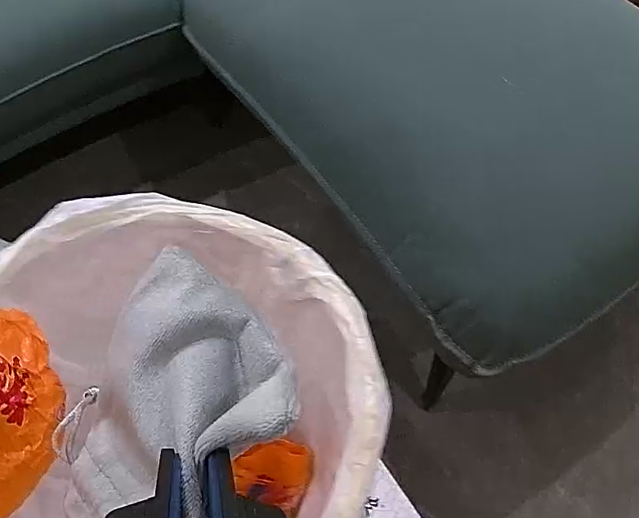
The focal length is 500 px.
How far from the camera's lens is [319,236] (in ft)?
2.93

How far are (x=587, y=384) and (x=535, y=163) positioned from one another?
1.520 feet

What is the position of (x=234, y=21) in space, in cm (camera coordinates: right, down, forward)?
(-9.9, -33.5, 65.0)

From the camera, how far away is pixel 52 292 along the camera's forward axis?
11.28 inches

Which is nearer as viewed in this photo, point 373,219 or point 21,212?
point 373,219

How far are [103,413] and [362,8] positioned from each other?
601mm

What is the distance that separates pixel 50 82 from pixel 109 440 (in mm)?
794

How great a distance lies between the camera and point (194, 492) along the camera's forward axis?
0.339ft

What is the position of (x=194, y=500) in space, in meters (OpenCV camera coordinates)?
(-0.027, 0.054, 0.103)

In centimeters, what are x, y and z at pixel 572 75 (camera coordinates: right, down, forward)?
(30.8, -22.2, 51.9)

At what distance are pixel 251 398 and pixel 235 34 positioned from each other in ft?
2.08

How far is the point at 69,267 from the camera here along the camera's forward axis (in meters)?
0.29

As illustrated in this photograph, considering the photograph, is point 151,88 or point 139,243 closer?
point 139,243

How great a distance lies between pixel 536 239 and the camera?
0.41 metres

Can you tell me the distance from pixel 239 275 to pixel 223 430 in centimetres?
20.0

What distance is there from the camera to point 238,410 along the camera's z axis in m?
0.11

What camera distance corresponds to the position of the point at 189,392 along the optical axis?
0.393 ft

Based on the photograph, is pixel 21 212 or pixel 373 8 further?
pixel 21 212

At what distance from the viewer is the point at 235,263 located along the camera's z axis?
298 millimetres

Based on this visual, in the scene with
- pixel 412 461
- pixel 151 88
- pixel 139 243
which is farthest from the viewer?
pixel 151 88

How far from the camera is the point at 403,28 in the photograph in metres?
0.56

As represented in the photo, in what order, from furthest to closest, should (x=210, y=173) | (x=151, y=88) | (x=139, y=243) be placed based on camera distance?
(x=210, y=173) > (x=151, y=88) > (x=139, y=243)

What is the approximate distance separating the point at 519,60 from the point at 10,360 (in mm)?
575
